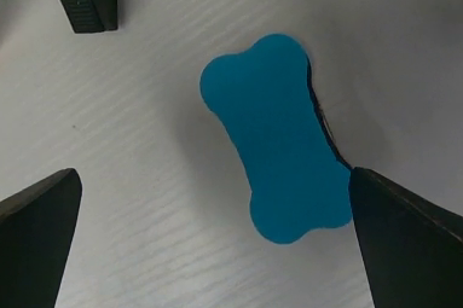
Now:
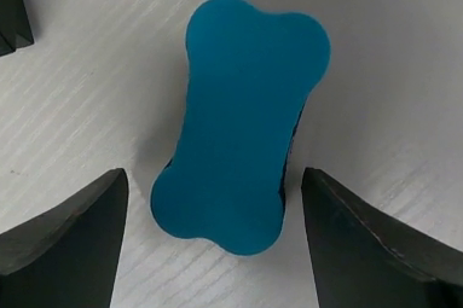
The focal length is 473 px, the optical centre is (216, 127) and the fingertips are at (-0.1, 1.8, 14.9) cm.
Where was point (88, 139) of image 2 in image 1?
[140, 113]
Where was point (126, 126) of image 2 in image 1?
[171, 109]
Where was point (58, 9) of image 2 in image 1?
[142, 7]
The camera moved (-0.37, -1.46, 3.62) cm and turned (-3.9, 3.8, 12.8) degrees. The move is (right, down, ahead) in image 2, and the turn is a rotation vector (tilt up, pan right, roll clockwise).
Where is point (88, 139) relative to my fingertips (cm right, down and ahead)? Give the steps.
In image 1: (140, 113)
Lens distortion: small
Corrected for the turn = (140, 113) rotated by (3.9, -3.8, -12.8) degrees = (103, 102)
Parallax in y = 102 − 139 = -37 px
Pixels from centre = 102 − 127 = -25 px
Depth = (focal length × move down − pixels from centre × move ahead) ÷ parallax = (473 × (-1.46) − (-25) × 3.62) ÷ (-37) = (-690.58 − (-90.5)) ÷ (-37) = -600.08 ÷ (-37) = 16.2 cm
Right of the camera = (x − centre x) × depth ÷ focal length = (88 − 216) × 16.2 ÷ 473 = -4.4 cm
Down from the camera = (y − centre y) × depth ÷ focal length = (139 − 127) × 16.2 ÷ 473 = 0.4 cm
Offset = (right, down, depth) − fingertips = (-4.4, 0.4, 16.2) − (-0.1, 1.8, 14.9) = (-4.3, -1.4, 1.3) cm
Is that point where the fingertips would close? no
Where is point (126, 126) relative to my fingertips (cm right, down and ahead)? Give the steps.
In image 1: (171, 109)
Lens distortion: small
Corrected for the turn = (171, 109) rotated by (3.9, -3.8, -12.8) degrees = (133, 91)
Parallax in y = 91 − 126 = -35 px
Pixels from centre = 91 − 127 = -36 px
Depth = (focal length × move down − pixels from centre × move ahead) ÷ parallax = (473 × (-1.46) − (-36) × 3.62) ÷ (-35) = (-690.58 − (-130.32)) ÷ (-35) = -560.26 ÷ (-35) = 16.0 cm
Right of the camera = (x − centre x) × depth ÷ focal length = (126 − 216) × 16.0 ÷ 473 = -3.0 cm
Down from the camera = (y − centre y) × depth ÷ focal length = (126 − 127) × 16.0 ÷ 473 = 0.0 cm
Offset = (right, down, depth) − fingertips = (-3.0, 0.0, 16.0) − (-0.1, 1.8, 14.9) = (-2.9, -1.8, 1.1) cm
Is that point where the fingertips would close? no
